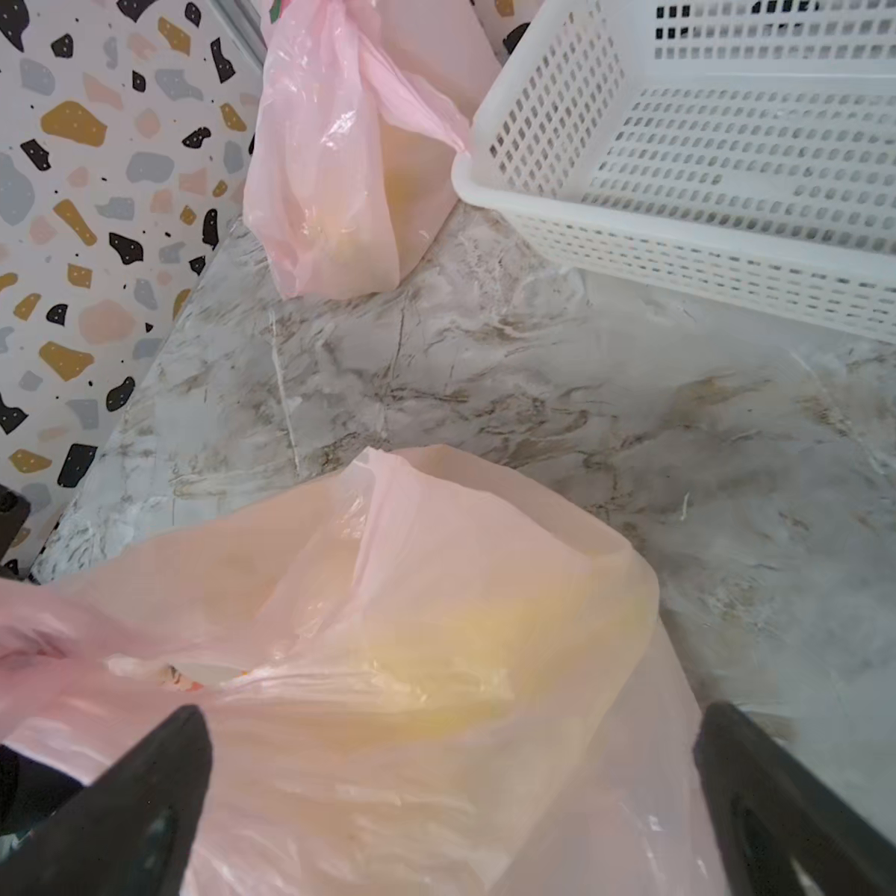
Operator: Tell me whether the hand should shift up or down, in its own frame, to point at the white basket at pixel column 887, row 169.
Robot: Up
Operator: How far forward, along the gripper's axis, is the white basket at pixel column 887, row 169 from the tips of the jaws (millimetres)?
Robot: 317 millimetres
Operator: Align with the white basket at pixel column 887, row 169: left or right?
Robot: Right
